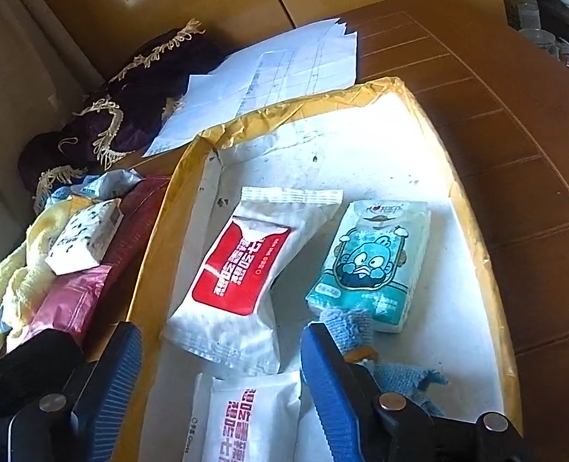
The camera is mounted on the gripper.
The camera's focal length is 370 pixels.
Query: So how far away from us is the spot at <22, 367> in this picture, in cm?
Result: 8.4 cm
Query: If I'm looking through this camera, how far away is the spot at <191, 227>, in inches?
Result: 10.8 in
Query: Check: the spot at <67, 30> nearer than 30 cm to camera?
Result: No
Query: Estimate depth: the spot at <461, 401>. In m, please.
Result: 0.144 m
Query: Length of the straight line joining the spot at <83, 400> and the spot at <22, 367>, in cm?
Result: 3.3 cm
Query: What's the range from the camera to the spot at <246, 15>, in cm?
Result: 60.0 cm
